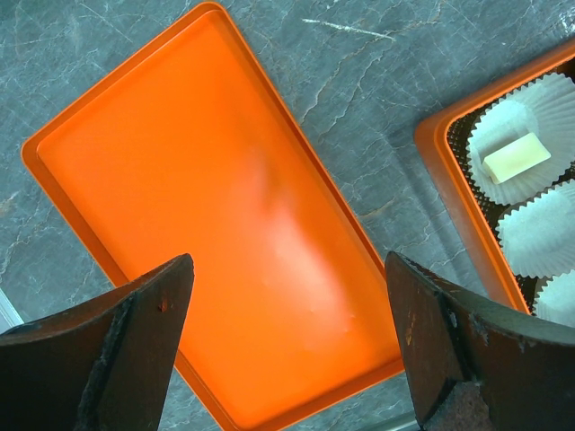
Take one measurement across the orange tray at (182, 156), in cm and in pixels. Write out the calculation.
True span ~ 33.1 cm
Opposite edges: (113, 71), (351, 394)
Apparent span = sqrt((351 - 113)**2 + (394 - 71)**2) = 401 px
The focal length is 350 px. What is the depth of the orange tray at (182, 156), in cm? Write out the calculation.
Depth = focal length * true span / apparent span = 350 * 33.1 / 401 = 28.9 cm
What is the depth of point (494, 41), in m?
0.246
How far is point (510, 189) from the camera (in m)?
0.244
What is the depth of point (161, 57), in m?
0.267
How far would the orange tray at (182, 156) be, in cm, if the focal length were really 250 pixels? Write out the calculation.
Depth = focal length * true span / apparent span = 250 * 33.1 / 401 = 20.6 cm
